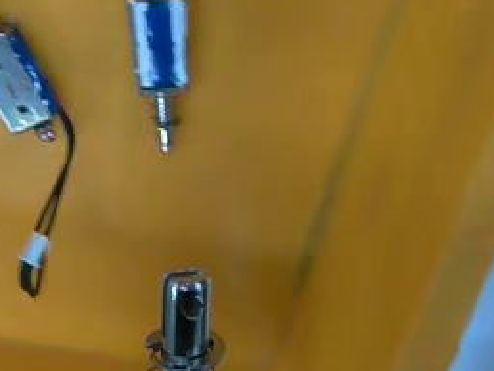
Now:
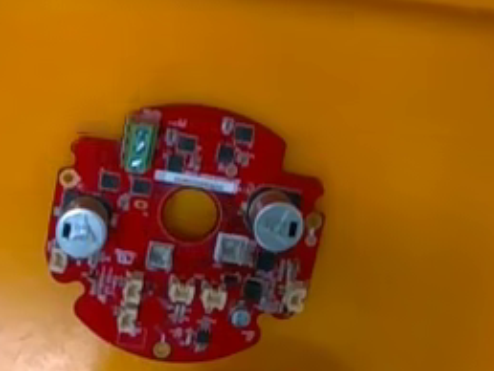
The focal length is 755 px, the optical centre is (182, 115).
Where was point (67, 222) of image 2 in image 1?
out of view
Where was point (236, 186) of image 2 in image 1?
out of view
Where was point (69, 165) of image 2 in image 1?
out of view
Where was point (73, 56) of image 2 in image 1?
out of view
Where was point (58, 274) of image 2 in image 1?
out of view
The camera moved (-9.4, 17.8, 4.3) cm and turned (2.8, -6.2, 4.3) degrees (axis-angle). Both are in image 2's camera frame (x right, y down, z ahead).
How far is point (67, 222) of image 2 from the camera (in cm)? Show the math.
Match in image 1: out of view, so can't triangulate
Depth ~ 23.8 cm
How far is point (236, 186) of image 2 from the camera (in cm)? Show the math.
Match in image 1: out of view, so can't triangulate
Depth ~ 25.4 cm
